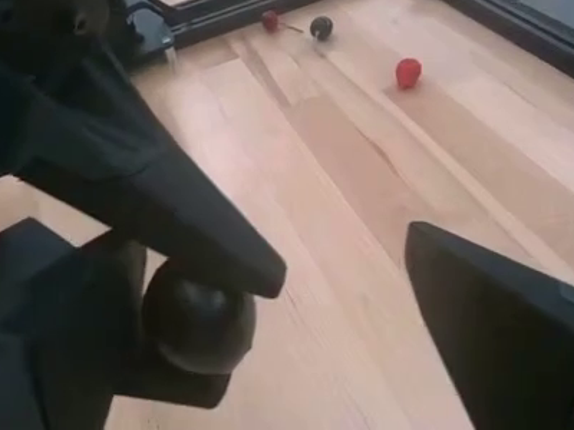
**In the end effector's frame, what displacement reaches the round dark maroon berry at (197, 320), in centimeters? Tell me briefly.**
You'd move 1.9 cm to the left, 0.9 cm down and 1.5 cm back.

